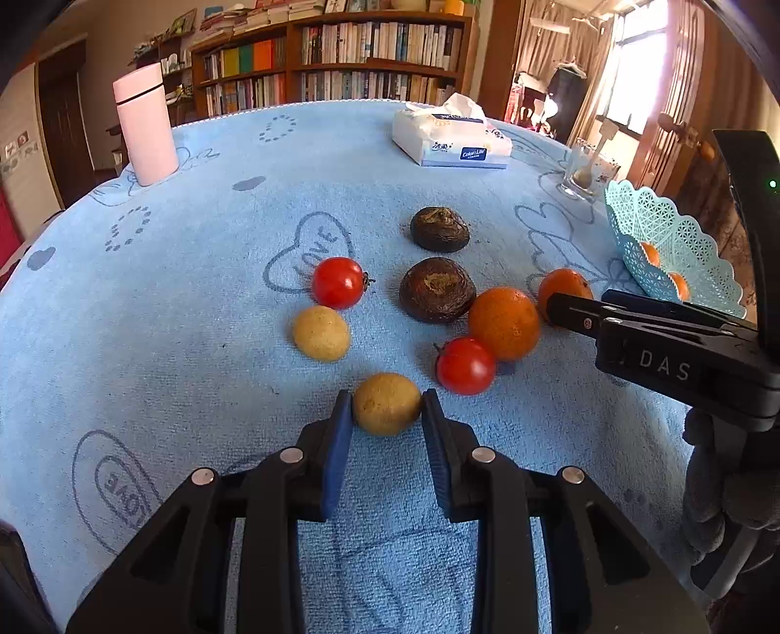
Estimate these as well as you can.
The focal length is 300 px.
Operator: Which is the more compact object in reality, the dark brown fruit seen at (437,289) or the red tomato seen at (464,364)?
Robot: red tomato
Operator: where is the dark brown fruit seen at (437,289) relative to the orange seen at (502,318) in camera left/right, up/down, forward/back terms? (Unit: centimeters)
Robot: left 2.8, then up 1.5, then forward 2.1
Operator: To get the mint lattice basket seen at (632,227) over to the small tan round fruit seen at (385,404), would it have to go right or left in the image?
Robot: left
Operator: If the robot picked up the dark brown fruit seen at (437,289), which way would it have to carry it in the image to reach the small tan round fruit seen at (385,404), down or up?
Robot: down
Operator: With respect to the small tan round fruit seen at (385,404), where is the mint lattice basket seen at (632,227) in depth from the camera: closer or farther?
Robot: farther
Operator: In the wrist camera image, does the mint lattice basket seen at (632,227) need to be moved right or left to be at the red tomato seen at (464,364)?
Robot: left
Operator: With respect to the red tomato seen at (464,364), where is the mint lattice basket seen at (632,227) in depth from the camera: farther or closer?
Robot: farther
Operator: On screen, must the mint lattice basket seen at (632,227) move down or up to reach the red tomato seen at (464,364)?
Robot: down
